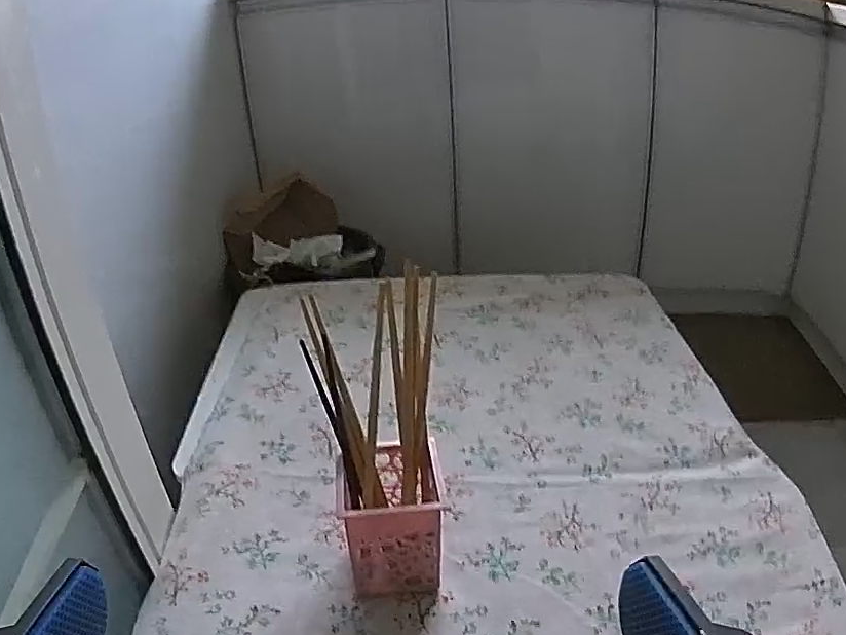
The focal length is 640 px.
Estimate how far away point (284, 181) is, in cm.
109.8
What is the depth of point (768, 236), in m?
1.172
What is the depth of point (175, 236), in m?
0.867
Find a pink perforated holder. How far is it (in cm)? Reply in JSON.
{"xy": [392, 542], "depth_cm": 45.2}
